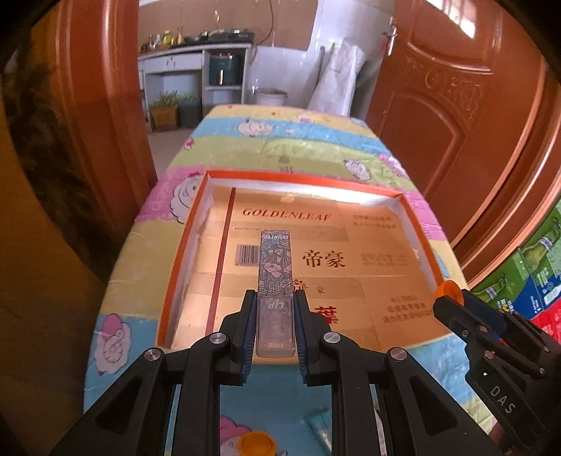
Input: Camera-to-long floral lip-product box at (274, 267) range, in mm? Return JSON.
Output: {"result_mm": 124}
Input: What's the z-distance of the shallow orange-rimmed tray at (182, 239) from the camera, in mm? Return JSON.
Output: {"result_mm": 200}
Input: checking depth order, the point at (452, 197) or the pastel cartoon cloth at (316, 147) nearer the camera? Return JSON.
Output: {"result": "pastel cartoon cloth at (316, 147)"}
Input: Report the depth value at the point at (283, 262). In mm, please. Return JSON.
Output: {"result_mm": 125}
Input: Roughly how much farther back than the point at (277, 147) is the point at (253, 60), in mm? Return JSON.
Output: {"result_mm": 1052}
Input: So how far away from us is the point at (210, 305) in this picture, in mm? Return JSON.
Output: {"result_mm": 186}
